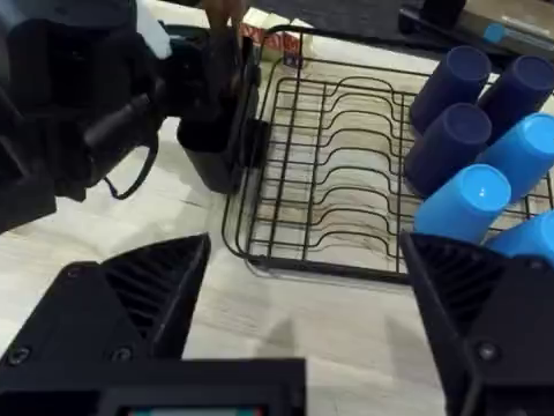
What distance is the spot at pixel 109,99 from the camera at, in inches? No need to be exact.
10 in.
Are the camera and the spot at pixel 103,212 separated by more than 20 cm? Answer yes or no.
Yes.
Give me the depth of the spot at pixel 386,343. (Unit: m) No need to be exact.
0.46 m.
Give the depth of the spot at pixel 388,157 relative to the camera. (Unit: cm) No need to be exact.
55 cm.
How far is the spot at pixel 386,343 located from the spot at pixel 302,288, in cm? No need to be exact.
11 cm.
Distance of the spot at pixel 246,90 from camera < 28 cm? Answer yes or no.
No.
